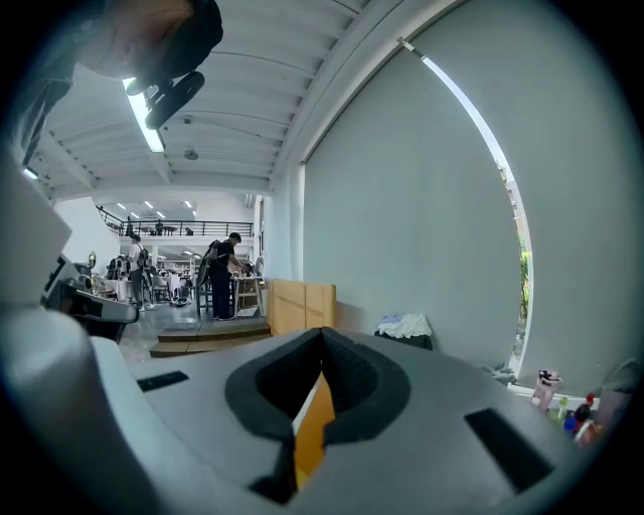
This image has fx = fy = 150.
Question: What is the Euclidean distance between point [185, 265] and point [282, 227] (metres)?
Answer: Close to 4.99 m.

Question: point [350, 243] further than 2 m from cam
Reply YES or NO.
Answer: NO

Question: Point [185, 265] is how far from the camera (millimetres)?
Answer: I'd say 4386 mm.

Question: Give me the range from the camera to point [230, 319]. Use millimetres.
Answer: Point [230, 319] sits about 2359 mm away.

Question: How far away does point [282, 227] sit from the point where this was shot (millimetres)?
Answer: Around 1993 mm.

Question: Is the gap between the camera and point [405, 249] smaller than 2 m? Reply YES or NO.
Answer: YES

